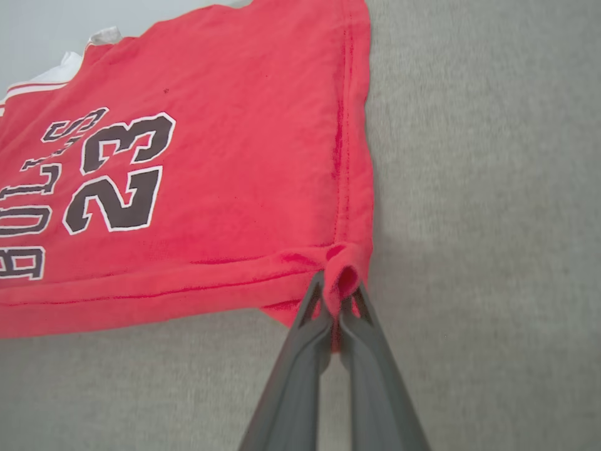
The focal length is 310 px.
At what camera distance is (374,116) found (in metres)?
0.179

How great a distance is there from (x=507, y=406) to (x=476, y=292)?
0.147 feet

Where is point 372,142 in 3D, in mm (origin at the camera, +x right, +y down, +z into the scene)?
(41, -47, 172)

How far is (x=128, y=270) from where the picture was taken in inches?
7.62

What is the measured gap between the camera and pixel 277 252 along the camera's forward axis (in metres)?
0.156

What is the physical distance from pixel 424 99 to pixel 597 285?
0.407 ft

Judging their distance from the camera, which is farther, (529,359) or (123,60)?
(123,60)

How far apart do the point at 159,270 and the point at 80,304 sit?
0.192 feet

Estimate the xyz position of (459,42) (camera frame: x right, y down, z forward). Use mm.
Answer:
(99, -114, 181)

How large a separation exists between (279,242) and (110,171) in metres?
0.153

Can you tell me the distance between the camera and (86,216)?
0.223 m

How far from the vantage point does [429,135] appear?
0.531ft

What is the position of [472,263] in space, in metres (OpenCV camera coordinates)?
(0.077, 0.017, 0.132)

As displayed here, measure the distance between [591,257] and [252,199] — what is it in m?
0.164

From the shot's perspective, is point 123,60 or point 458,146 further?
point 123,60

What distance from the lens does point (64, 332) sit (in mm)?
204

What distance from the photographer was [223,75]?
0.779 feet

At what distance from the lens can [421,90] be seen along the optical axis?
0.175 m

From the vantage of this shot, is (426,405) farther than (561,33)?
No

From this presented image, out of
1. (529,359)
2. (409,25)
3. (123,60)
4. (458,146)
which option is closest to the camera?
(529,359)

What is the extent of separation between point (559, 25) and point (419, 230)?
155 mm

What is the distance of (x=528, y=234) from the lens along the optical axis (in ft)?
0.417

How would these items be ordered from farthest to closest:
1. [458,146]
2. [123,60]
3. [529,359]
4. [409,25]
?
1. [123,60]
2. [409,25]
3. [458,146]
4. [529,359]
